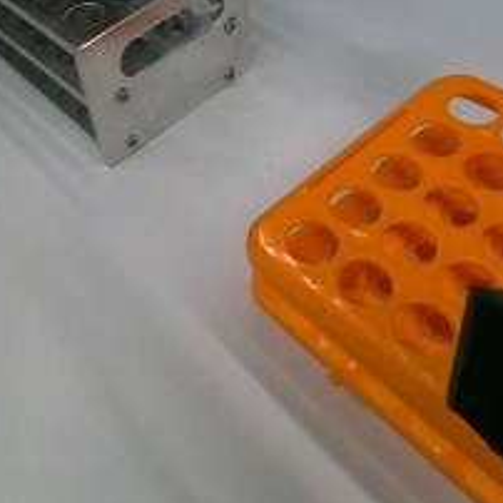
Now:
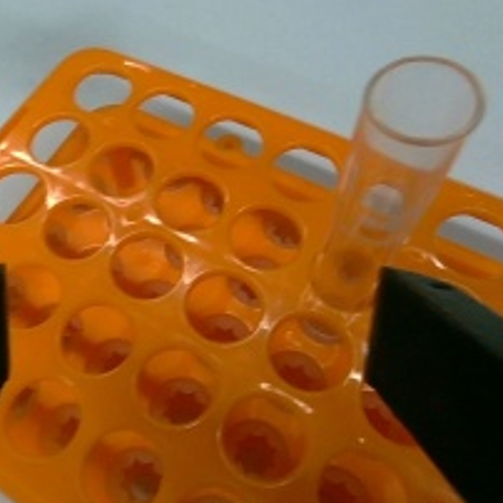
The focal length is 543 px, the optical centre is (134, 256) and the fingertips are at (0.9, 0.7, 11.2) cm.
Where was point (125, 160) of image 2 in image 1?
[490, 165]
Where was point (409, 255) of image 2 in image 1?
out of view
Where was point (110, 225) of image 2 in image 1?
[479, 207]
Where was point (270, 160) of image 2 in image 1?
out of view
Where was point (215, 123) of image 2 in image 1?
out of view
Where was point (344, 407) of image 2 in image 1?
out of view
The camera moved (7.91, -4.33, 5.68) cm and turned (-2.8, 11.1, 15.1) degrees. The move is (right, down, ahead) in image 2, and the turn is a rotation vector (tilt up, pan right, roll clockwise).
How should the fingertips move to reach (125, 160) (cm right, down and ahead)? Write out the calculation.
In image 1: (490, 165)
Lens distortion: small
With the camera's turn undone = (490, 165) rotated by (2.8, -11.1, -15.1) degrees = (324, 78)
Shift in x = 324 - 125 = 199 px
Pixels from centre = 324 - 134 = 190 px
Depth = (focal length * move right - pixels from centre * move ahead) / shift = (543 * 7.91 - 190 * 5.68) / 199 = (4295.13 - 1079.2) / 199 = 3215.93 / 199 = 16.2 cm
Right of the camera = (x - centre x) * depth / focal length = (125 - 134) * 16.2 / 543 = -0.3 cm
Down from the camera = (y - centre y) * depth / focal length = (160 - 256) * 16.2 / 543 = -2.9 cm
From the fingertips = (right, down, depth) - fingertips = (-0.3, -2.9, 16.2) - (0.9, 0.7, 11.2) = (-1.2, -3.6, 5.0) cm
Is that point where the fingertips would close? no
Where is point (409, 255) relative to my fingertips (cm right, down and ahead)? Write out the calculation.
In image 1: out of view, so can't triangulate
Depth by eye ≈ 13.2 cm
Right of the camera = (x - centre x) * depth / focal length = (409 - 134) * 13.2 / 543 = 6.7 cm
Down from the camera = (y - centre y) * depth / focal length = (255 - 256) * 13.2 / 543 = 0.0 cm
From the fingertips = (right, down, depth) - fingertips = (6.7, 0.0, 13.2) - (0.9, 0.7, 11.2) = (5.8, -0.7, 2.0) cm
Is that point where the fingertips would close? no
